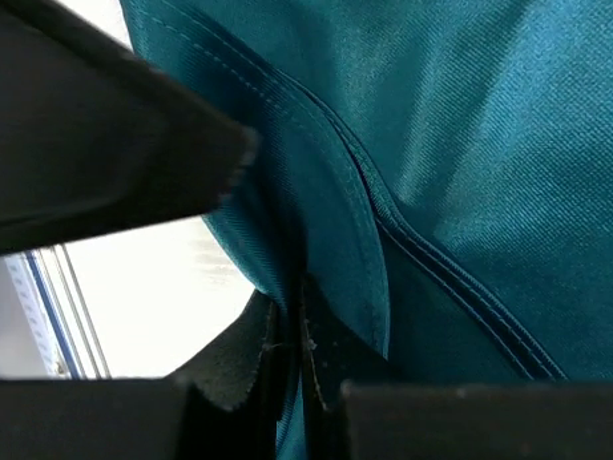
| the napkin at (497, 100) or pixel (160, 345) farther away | Pixel (160, 345). |
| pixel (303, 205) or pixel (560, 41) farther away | Pixel (303, 205). |
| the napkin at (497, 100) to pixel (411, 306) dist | 5cm. |
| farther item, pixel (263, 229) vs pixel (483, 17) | Pixel (263, 229). |
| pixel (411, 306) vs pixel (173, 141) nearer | Pixel (173, 141). |
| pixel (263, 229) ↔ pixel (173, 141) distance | 6cm. |
